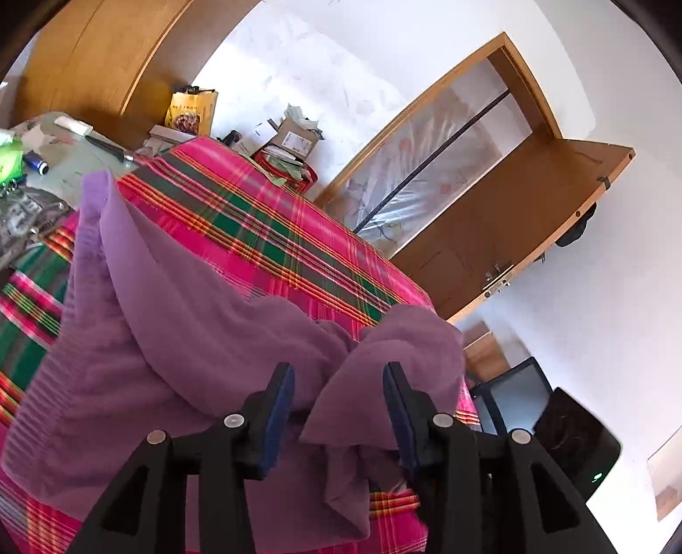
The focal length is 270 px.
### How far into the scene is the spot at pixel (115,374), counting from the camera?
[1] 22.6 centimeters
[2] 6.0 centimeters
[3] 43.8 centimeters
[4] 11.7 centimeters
4

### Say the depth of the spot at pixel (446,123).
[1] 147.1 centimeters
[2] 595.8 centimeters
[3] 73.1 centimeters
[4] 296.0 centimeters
1

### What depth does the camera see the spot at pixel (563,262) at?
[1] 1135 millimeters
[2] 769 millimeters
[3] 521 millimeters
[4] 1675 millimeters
1

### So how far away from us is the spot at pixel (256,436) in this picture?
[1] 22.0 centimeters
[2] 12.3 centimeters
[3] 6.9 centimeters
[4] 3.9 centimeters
3

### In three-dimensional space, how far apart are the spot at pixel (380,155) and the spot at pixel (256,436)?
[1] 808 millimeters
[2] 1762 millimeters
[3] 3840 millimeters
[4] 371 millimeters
2

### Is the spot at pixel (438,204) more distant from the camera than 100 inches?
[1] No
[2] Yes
1

